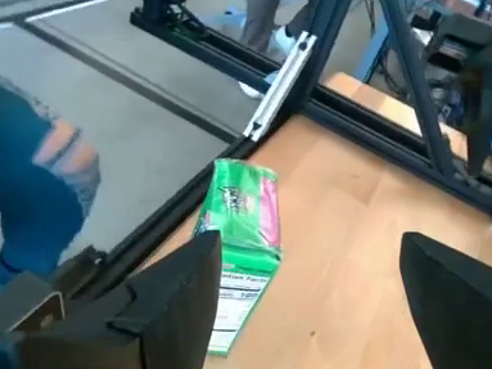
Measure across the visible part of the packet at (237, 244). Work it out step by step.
True size ≈ 10.7 cm
Edges: (231, 159), (243, 325)
Size in the image = √((243 - 231)² + (325 - 159)²) = 166 px
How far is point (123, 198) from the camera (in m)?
1.404
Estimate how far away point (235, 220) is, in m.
0.236
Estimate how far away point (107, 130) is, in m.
1.631
